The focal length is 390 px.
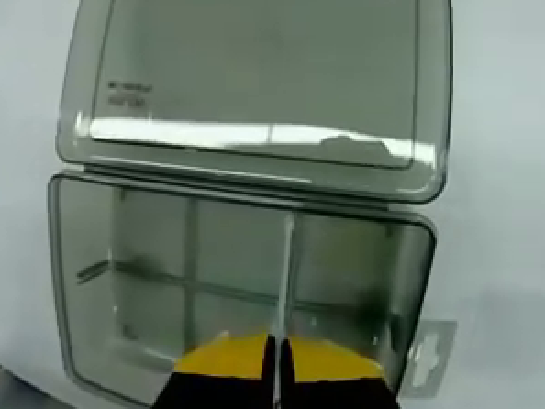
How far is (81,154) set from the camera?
6.16 inches

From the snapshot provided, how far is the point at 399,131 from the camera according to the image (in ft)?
0.443

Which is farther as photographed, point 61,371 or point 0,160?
point 61,371

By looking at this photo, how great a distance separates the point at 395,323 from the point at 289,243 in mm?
63

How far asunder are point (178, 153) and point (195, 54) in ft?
0.137

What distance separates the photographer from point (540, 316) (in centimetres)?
15.8

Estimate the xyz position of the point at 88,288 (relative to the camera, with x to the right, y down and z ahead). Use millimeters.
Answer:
(-96, 46, 185)

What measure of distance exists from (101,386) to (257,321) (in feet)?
0.296

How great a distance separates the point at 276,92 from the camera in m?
0.145

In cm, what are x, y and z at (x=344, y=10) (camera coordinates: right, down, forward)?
(2.8, -7.5, 13.5)

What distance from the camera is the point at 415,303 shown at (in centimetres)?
12.8

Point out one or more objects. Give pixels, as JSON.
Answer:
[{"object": "clear divider", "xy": [287, 266]}]

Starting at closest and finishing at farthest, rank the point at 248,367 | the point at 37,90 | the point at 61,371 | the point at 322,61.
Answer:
the point at 248,367 < the point at 322,61 < the point at 37,90 < the point at 61,371

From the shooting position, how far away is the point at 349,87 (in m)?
0.138

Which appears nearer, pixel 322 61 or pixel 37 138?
pixel 322 61

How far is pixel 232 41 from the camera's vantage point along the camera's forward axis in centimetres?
14.6

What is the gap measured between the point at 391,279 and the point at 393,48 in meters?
0.102

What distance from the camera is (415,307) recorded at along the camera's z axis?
0.419 ft
